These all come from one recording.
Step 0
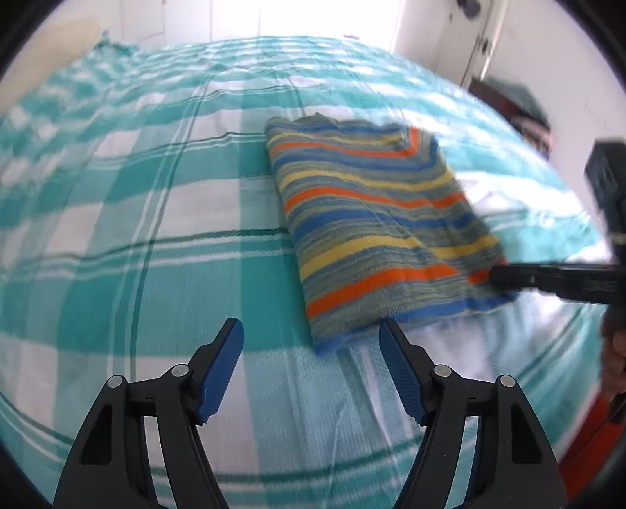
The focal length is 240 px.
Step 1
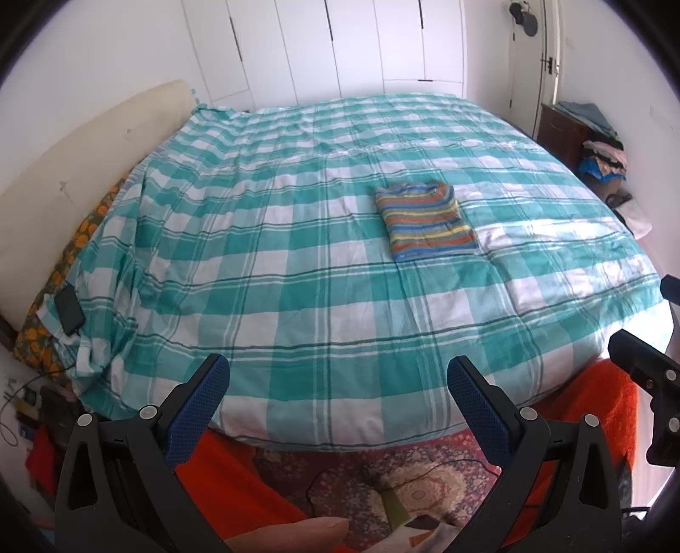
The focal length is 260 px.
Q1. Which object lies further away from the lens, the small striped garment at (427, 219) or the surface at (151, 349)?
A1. the small striped garment at (427, 219)

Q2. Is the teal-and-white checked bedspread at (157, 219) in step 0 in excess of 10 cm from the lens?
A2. yes

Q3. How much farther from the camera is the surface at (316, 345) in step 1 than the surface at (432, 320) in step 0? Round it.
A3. 29 cm

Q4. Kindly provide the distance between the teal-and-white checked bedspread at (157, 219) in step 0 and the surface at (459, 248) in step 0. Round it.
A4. about 27 cm

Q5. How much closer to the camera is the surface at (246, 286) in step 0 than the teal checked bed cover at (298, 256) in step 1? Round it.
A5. 42 cm

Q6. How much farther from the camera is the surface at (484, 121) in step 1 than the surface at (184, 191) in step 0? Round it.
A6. 78 cm

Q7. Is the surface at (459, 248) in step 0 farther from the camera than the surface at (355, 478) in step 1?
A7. no

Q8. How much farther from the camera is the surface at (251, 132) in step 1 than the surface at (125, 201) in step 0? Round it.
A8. 100 cm

